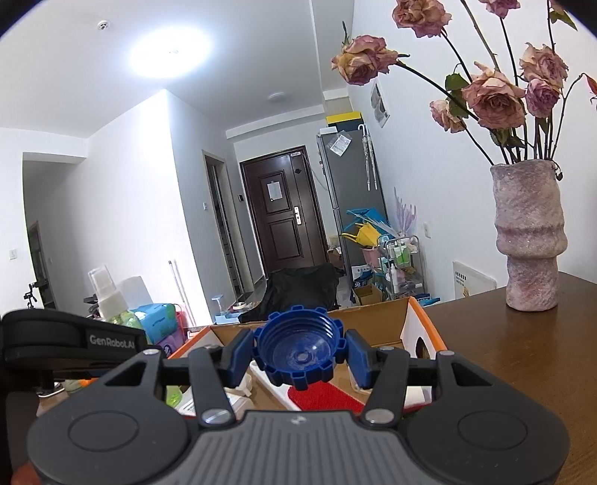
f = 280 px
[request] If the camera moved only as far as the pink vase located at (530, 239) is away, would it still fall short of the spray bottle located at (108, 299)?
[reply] no
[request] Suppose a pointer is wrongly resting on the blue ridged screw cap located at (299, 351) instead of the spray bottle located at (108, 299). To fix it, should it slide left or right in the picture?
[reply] left
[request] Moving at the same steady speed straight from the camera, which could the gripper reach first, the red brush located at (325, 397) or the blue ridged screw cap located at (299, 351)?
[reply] the blue ridged screw cap
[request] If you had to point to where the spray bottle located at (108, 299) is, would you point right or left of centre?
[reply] left
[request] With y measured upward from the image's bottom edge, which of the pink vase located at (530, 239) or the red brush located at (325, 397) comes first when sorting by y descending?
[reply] the pink vase
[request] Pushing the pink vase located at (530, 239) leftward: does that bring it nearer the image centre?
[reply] yes
